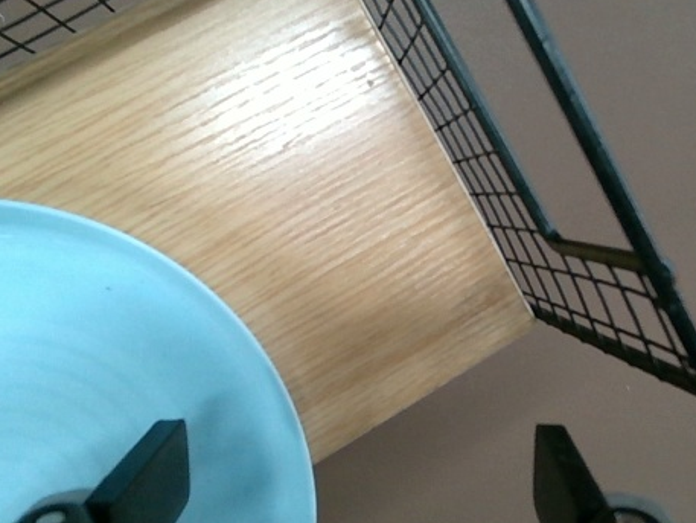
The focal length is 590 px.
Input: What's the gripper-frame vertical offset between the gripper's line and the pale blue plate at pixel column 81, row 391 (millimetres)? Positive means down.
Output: -8
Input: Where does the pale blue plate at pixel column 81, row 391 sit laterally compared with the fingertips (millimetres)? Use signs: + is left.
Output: 86
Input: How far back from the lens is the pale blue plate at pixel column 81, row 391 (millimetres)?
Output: 176
